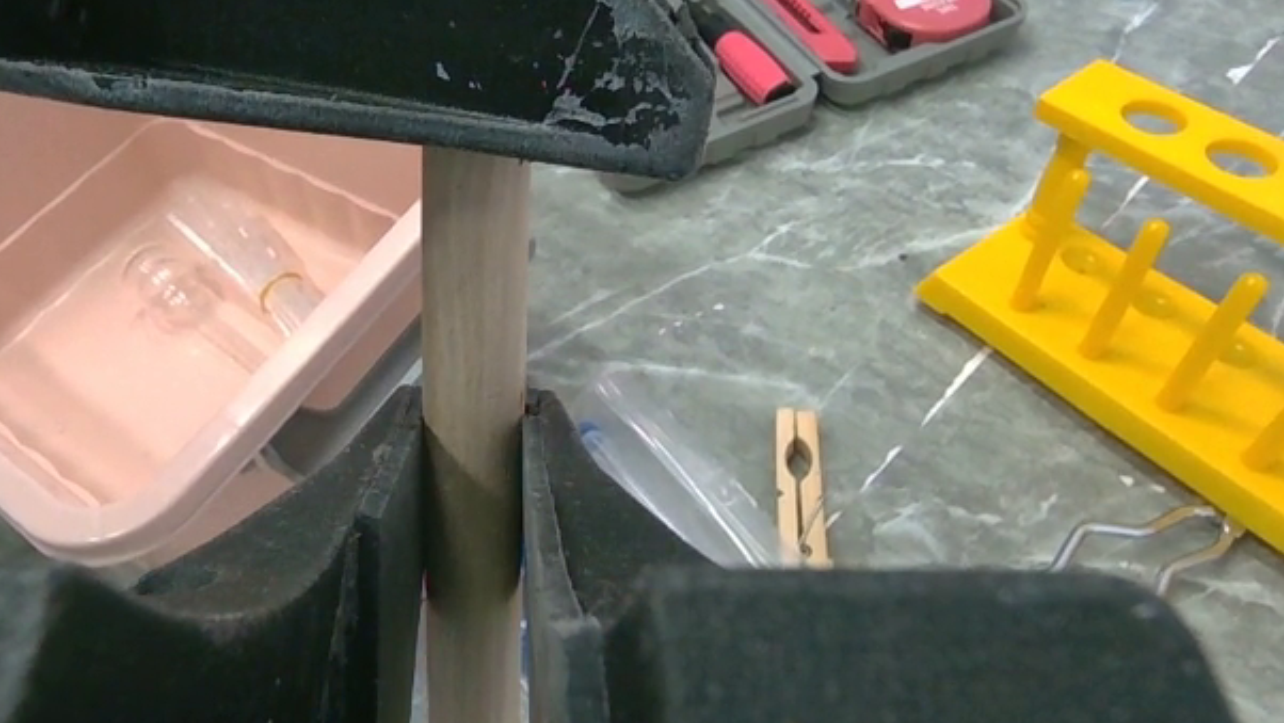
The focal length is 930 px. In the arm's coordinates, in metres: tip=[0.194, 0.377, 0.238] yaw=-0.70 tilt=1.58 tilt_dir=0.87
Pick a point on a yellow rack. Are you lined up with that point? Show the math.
Yellow rack: at (1257, 421)
Where the gripper would land if lowered vertically: (475, 410)
Gap right in the image ~ 0.246 m
Gap up in the image ~ 0.102 m
Image right, in the arm's axes = (cos(yaw), sin(yaw)) = (cos(-0.70), sin(-0.70)) = (0.765, -0.644)
Image up, in the arm's axes = (-sin(yaw), cos(yaw)) = (0.644, 0.765)
Move = gap right * image right + gap up * image up = 0.246 * (0.765, -0.644) + 0.102 * (0.644, 0.765) = (0.254, -0.080) m
Target = tip + move = (0.194, 0.377) + (0.254, -0.080) = (0.448, 0.297) m
Distance to move = sqrt(0.254**2 + (-0.080)**2) = 0.266 m
Lined up (within 0.02 m)? 0.266 >= 0.02, so no
